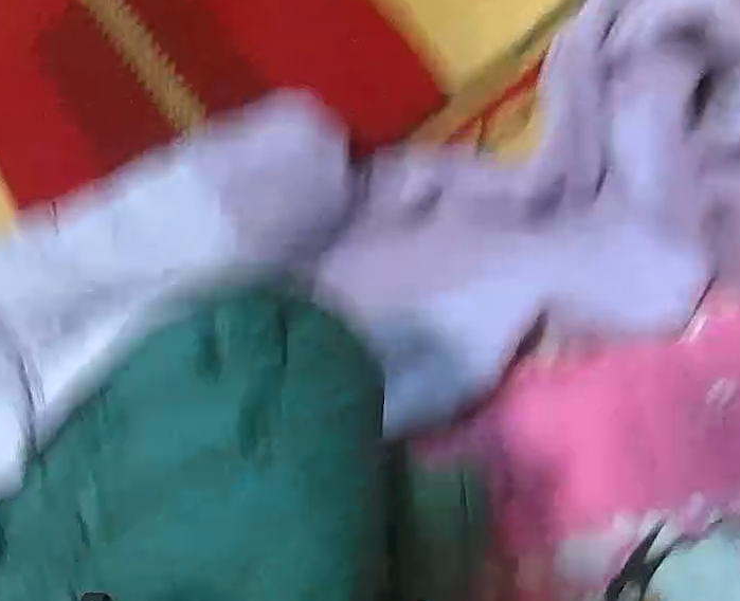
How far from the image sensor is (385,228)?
349mm

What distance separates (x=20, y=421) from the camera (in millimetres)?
350

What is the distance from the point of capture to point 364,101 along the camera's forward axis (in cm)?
34.8

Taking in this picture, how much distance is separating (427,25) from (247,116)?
0.114 metres

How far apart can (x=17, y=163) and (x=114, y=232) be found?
0.388 feet

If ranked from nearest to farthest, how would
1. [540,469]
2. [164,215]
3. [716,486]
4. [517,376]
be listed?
[716,486], [540,469], [517,376], [164,215]

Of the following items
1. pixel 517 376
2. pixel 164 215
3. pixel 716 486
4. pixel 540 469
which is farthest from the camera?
pixel 164 215

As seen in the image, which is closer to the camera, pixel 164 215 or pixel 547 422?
pixel 547 422

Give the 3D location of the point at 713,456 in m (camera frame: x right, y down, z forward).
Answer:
(0.118, 0.045, 0.196)

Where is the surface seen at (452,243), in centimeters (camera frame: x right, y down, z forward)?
(4.2, -2.9, 33.1)

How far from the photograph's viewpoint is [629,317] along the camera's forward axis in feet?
0.838

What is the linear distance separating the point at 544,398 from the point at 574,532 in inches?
2.43

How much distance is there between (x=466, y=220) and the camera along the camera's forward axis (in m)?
0.339

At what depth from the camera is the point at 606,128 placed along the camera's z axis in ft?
0.967

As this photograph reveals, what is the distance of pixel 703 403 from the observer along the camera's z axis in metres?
0.214

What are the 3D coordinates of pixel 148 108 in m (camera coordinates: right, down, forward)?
(-0.128, -0.122, 0.372)

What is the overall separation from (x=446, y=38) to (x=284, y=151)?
10.7 centimetres

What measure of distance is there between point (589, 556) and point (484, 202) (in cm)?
19.4

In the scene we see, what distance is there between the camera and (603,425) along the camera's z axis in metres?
0.227

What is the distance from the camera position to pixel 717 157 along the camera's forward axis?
22.5cm

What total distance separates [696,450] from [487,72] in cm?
21.7

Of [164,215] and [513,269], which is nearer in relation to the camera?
[513,269]

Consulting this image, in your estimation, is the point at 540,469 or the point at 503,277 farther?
the point at 503,277
